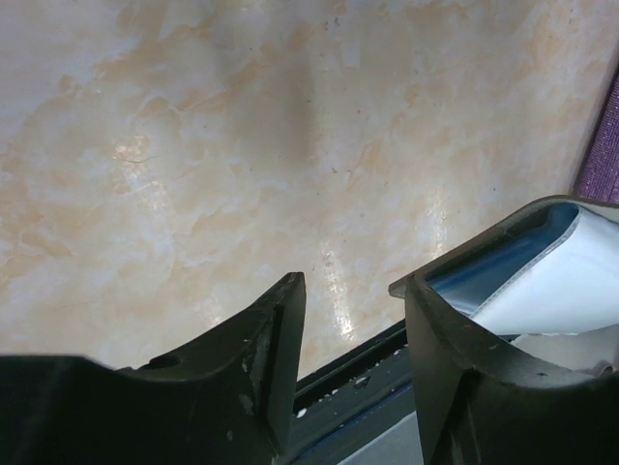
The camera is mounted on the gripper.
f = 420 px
> Give the depth of the spot at x=326, y=341 relative to the camera. I need it in cm.
35.4 cm
> Tell me the distance from the camera to the spot at x=356, y=355. I need it in cm.
38.4 cm
> Pick the nearer of the spot at x=268, y=39 and the spot at x=572, y=275.
the spot at x=572, y=275
